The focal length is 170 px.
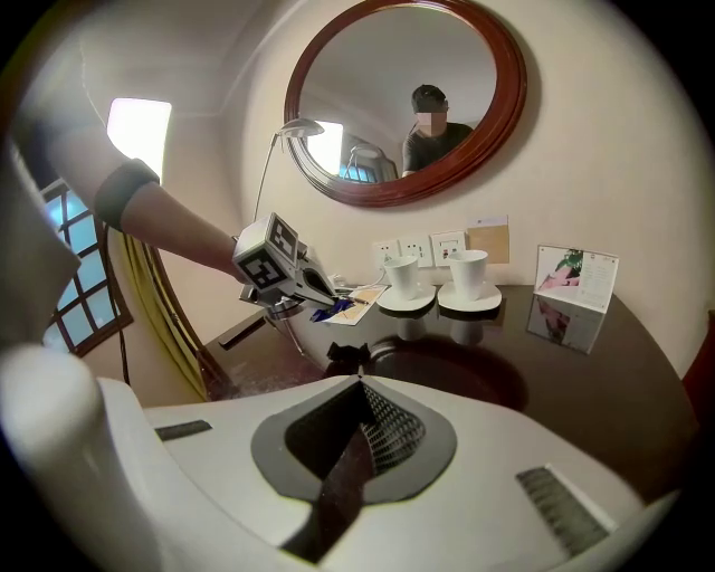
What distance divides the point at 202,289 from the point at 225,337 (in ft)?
2.245

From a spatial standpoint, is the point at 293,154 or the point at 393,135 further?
the point at 293,154

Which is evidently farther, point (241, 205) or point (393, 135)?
point (241, 205)

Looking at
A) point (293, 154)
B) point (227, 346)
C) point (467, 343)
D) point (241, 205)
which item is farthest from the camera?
point (241, 205)

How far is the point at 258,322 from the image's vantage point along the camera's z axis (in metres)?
0.524

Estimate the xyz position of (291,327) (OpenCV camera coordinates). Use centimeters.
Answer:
(-18.7, 11.2, 44.5)

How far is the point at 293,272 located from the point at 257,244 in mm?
59

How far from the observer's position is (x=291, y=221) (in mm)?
724

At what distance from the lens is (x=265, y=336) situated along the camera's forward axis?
1.406 feet

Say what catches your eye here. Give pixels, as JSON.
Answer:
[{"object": "wrapper", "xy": [327, 313]}]

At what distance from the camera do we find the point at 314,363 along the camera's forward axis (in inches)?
11.52

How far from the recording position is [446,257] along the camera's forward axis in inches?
16.66

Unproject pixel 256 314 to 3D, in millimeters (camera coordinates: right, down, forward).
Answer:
(-408, 107, 614)

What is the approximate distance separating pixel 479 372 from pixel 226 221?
4.670ft

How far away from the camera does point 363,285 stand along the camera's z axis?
625 mm

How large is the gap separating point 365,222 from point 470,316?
1.318 ft

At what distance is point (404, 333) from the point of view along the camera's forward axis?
30.6 centimetres

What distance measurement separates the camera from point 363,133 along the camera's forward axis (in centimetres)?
39.1
